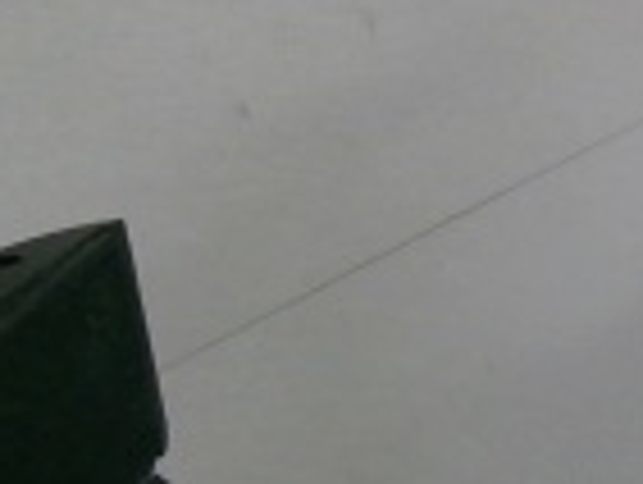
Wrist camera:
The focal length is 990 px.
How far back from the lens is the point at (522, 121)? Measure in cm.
20.4 centimeters.
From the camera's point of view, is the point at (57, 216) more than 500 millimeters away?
No.
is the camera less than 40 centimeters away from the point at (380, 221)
Yes.
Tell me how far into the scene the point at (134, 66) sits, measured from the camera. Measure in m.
0.220 meters.
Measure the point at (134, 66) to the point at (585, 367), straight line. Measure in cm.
11.0 centimeters.
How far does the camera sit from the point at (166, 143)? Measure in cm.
21.1 centimeters.
